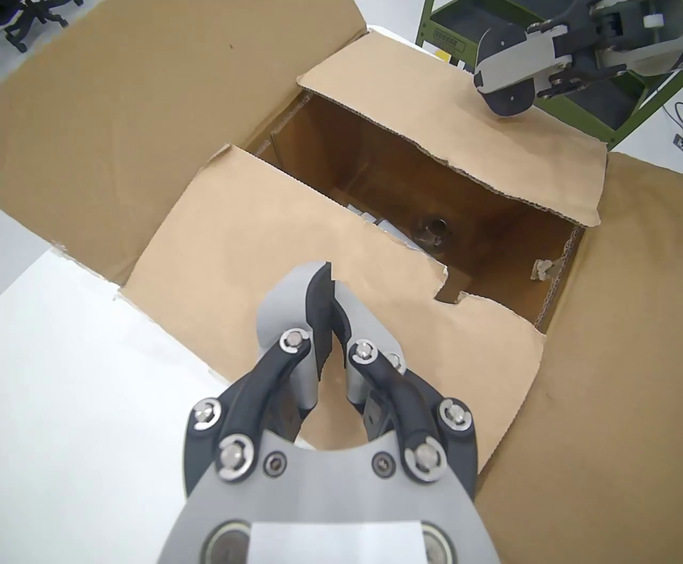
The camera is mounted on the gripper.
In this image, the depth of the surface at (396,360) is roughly 8.8 centimetres.
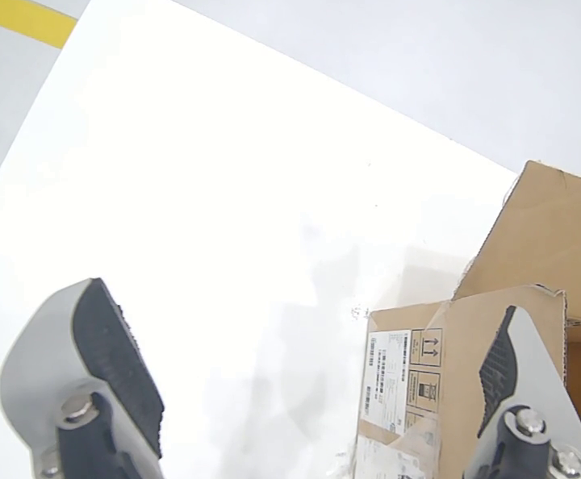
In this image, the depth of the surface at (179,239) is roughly 42.5 centimetres.
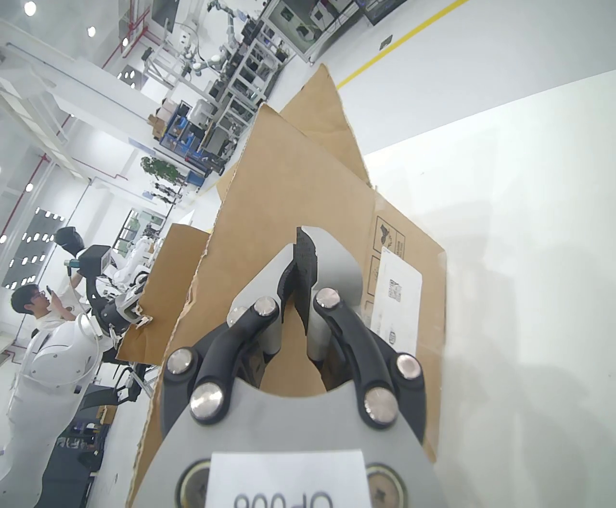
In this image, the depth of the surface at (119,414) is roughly 365.6 centimetres.
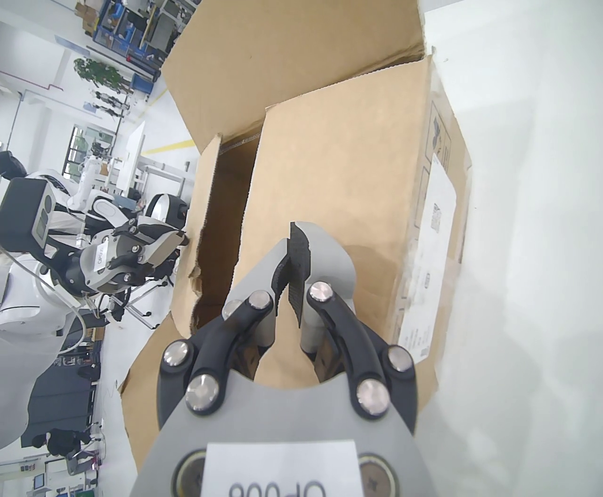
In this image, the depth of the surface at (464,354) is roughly 20.0 centimetres.
